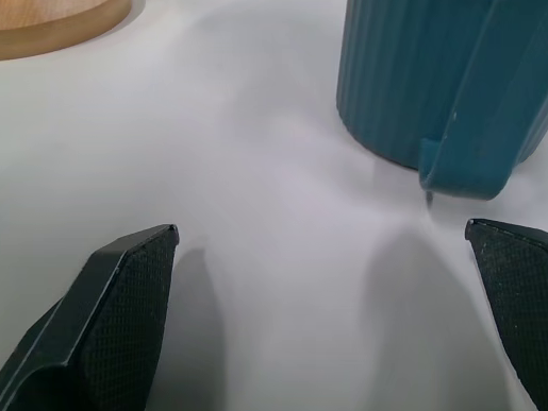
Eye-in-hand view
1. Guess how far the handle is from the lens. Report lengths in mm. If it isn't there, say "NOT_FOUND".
97mm
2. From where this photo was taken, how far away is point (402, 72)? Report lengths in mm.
118mm
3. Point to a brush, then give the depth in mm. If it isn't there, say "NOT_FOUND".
NOT_FOUND
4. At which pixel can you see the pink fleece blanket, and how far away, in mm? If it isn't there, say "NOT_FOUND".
NOT_FOUND
